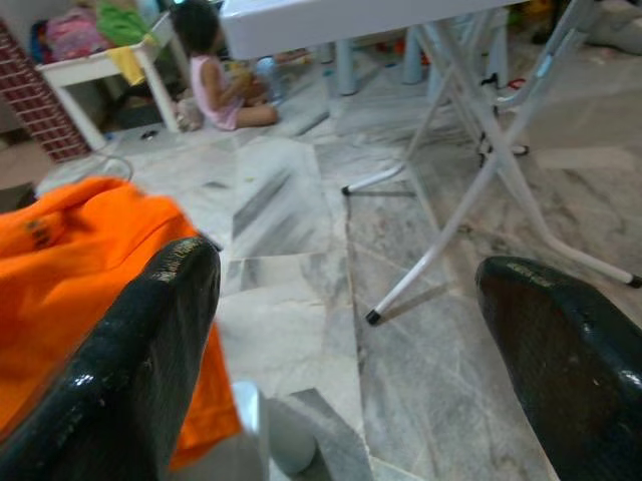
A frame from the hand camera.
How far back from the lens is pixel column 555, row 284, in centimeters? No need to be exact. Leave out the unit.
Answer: 7
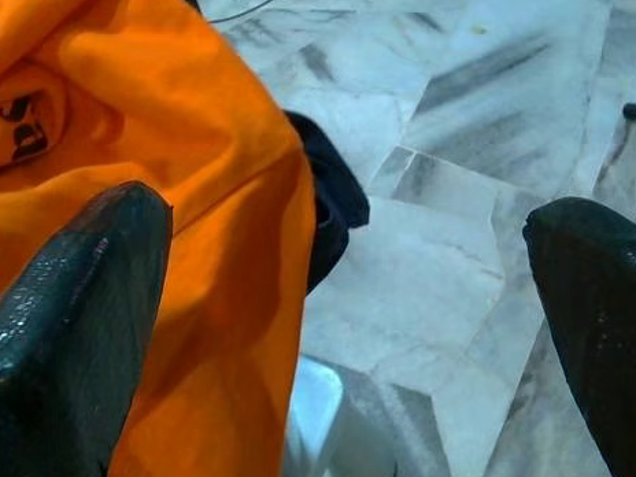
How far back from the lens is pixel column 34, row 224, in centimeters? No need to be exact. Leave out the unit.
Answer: 15
